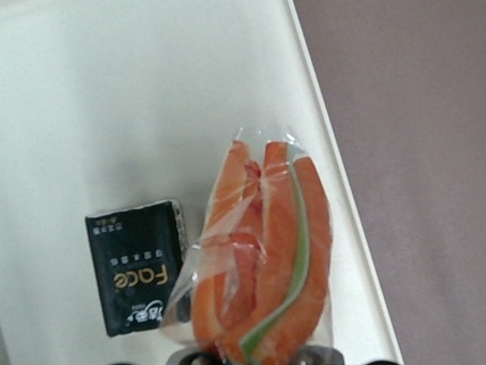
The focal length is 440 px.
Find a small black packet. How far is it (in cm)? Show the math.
Location: (139, 266)
Edge pixels: (131, 209), (154, 329)
Size in pixels = √((154 - 131)² + (329 - 209)²) = 122 px
True size ≈ 7.1 cm
Distance = focal length · true size / size in pixels = 440 · 7.1 / 122 = 25.6 cm
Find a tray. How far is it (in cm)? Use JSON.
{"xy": [60, 105], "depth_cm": 29.0}
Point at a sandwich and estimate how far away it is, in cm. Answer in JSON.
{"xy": [267, 251], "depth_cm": 13.0}
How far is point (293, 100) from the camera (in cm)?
28.5
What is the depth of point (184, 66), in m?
0.288
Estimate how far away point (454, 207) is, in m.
0.282
